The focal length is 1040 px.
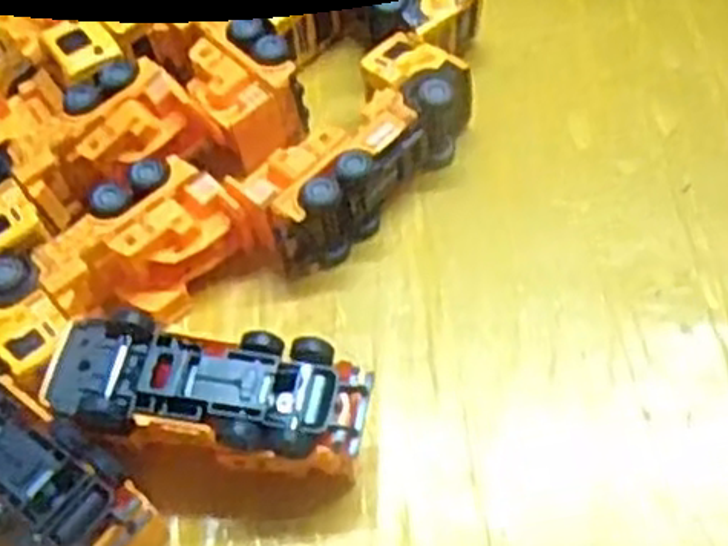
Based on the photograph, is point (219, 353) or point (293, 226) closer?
point (219, 353)

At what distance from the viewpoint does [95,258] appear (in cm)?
38.3

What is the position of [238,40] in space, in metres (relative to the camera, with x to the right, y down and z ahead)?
(-0.052, -0.096, 0.429)

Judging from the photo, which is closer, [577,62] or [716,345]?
[716,345]

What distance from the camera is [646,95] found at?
0.444 metres

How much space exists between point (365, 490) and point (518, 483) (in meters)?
0.053

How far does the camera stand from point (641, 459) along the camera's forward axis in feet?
1.155

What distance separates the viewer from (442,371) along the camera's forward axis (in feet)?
1.241

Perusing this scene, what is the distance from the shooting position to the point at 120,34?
0.437 meters

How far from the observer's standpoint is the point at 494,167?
1.404 feet

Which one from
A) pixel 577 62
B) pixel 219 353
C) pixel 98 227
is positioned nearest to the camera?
pixel 219 353

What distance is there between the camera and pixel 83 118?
16.11 inches

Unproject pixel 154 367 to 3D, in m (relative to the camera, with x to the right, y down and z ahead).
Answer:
(-0.069, 0.031, 0.345)

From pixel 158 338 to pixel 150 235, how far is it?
4.8cm

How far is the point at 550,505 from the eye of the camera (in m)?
0.347

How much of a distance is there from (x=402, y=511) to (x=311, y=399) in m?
0.052

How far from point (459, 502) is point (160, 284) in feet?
0.463

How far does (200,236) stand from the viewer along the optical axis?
1.275ft

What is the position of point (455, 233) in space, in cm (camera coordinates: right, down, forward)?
(3.7, -1.6, 41.1)

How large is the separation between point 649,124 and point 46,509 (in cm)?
28.1

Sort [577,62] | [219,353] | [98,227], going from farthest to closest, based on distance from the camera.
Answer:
1. [577,62]
2. [98,227]
3. [219,353]

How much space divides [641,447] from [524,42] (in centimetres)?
19.7
